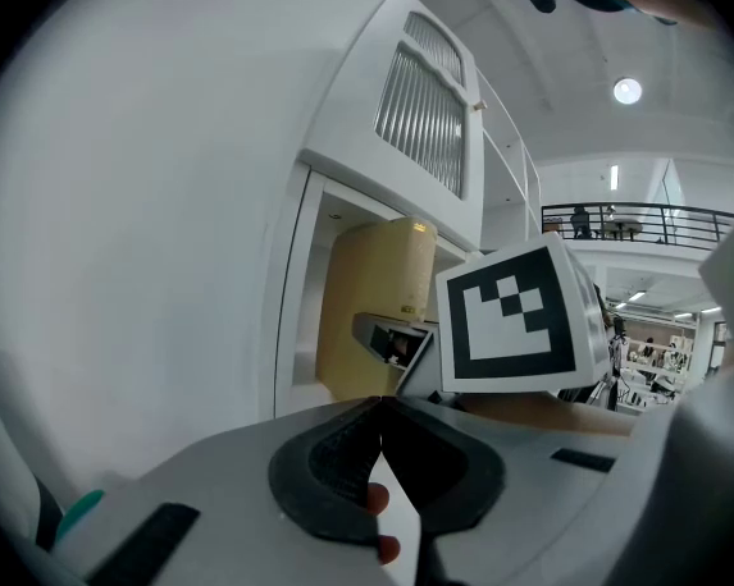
Determine whether the spot at (x=491, y=364) is positioned at a distance of less than 20 cm from the camera. (yes/no) Yes
Distance between the spot at (x=442, y=170) and the spot at (x=296, y=325) please
Roughly is fine. 27 cm
Tell me the distance from the camera to the spot at (x=388, y=266). Roughly is fine. 18 cm
